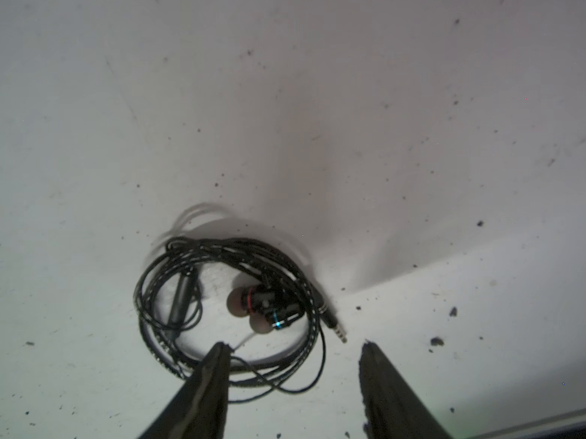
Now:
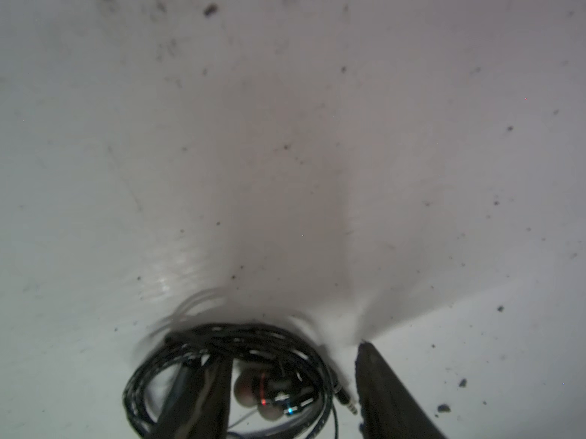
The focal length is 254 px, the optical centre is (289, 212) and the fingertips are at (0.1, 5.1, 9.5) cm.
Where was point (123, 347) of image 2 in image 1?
[131, 260]
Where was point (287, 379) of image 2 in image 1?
[272, 291]
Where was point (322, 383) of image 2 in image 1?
[308, 302]
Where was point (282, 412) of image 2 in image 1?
[272, 326]
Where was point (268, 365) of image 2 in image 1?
[256, 280]
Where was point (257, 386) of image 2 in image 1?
[245, 296]
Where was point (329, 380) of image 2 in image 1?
[314, 300]
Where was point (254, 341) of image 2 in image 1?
[244, 252]
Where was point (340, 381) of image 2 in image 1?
[326, 304]
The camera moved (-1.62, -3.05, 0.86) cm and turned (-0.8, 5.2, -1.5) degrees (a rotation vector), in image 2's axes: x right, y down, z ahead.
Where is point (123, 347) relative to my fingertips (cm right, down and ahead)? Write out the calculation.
Match in image 1: (131, 260)
Lens distortion: small
Corrected for the turn = (131, 260) rotated by (0.8, -5.2, 1.5) degrees = (96, 255)
Parallax in y = 255 - 347 = -92 px
Pixels from centre = 255 - 212 = 43 px
Depth = (focal length × move down - pixels from centre × move ahead) / parallax = (254 × (-3.05) - 43 × 0.86) / (-92) = (-774.7 - 36.98) / (-92) = -811.68 / (-92) = 8.8 cm
Right of the camera ≈ -5.8 cm
Down from the camera ≈ 4.4 cm
Offset = (right, down, depth) - fingertips = (-5.8, 4.4, 8.8) - (0.1, 5.1, 9.5) = (-5.9, -0.7, -0.7) cm
Between the fingers? no
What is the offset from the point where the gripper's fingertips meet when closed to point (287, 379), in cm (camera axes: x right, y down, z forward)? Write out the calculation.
Match in image 1: (272, 291)
Lens distortion: small
Corrected for the turn = (272, 291) rotated by (0.8, -5.2, 1.5) degrees = (247, 287)
Parallax in y = 287 - 379 = -92 px
Pixels from centre = 287 - 212 = 75 px
Depth = (focal length × move down - pixels from centre × move ahead) / parallax = (254 × (-3.05) - 75 × 0.86) / (-92) = (-774.7 - 64.5) / (-92) = -839.2 / (-92) = 9.1 cm
Right of the camera ≈ -0.1 cm
Down from the camera ≈ 5.6 cm
Offset = (right, down, depth) - fingertips = (-0.1, 5.6, 9.1) - (0.1, 5.1, 9.5) = (-0.2, 0.5, -0.4) cm
Between the fingers? yes
